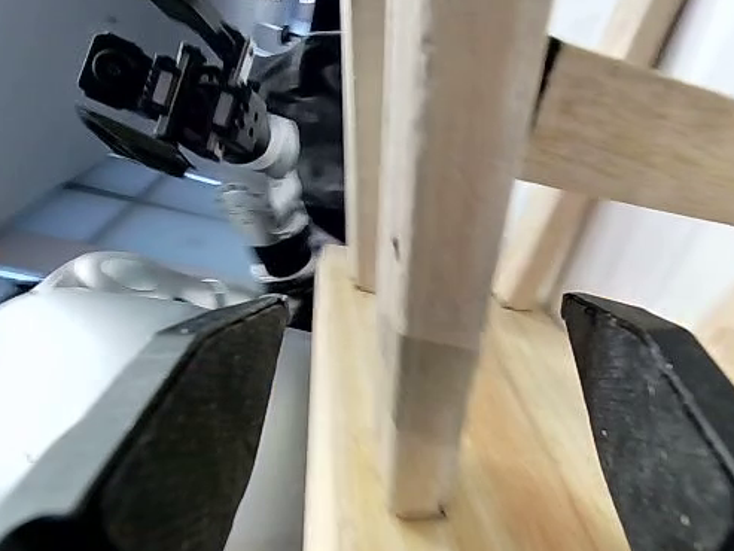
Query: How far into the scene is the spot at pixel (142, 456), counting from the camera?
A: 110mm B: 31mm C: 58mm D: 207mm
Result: C
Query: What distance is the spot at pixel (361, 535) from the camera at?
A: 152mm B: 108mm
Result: B
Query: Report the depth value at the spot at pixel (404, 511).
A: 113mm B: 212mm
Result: A
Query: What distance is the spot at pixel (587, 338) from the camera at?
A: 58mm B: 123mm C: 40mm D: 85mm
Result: D
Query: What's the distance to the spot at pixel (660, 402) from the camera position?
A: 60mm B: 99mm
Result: A
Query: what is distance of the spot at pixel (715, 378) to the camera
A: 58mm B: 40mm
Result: A
